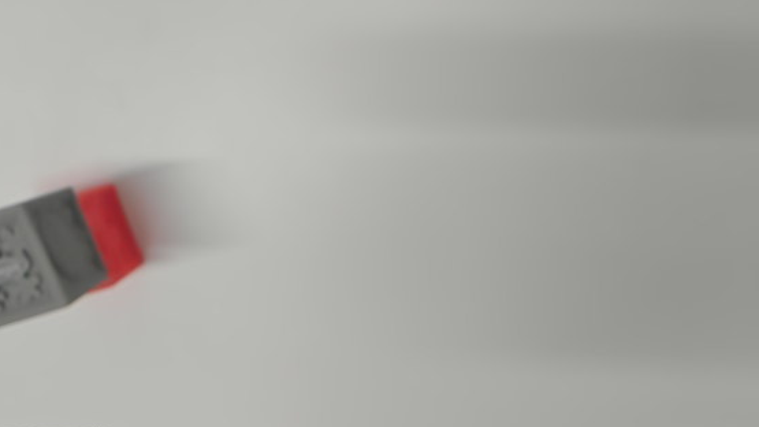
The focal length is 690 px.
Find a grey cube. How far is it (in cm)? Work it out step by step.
Location: (23, 259)
Edge pixels: (4, 208), (38, 314)
Apparent size = √((38 - 4)² + (314 - 208)²) = 111 px
True size ≈ 5.4 cm
Distance from the camera = focal length × true size / apparent size = 690 × 5.4 / 111 = 33.6 cm
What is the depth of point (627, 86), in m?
0.41
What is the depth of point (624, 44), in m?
0.41
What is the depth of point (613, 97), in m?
0.42
